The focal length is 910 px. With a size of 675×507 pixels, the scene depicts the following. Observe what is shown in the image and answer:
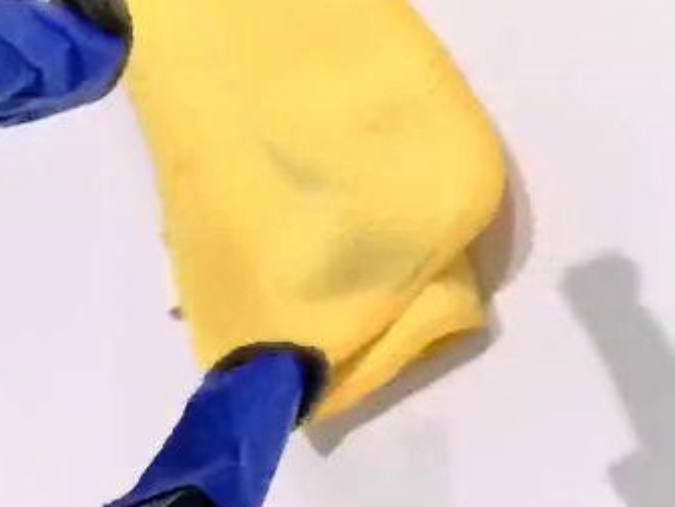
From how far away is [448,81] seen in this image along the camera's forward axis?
227 millimetres

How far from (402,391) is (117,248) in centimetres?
14.4

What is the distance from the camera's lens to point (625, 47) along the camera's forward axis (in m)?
0.201

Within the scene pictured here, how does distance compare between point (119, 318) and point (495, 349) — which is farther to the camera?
point (119, 318)

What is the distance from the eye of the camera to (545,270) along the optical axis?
0.220 meters

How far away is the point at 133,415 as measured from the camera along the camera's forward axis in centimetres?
34.1

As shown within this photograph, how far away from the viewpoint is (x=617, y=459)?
205 millimetres

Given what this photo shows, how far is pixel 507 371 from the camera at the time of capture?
229 millimetres

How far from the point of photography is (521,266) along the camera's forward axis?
0.225m

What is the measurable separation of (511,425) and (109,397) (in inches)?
7.23

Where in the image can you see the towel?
(300,133)

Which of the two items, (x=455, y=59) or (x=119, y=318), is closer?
(x=455, y=59)

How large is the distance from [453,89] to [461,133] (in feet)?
0.045

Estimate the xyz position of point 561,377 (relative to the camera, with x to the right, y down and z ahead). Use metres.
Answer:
(0.054, 0.030, 0.217)

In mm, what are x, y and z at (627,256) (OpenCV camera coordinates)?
(66, 1, 203)

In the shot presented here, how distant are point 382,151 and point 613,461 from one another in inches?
3.67

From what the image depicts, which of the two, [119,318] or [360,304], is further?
[119,318]

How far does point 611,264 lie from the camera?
20.6 cm
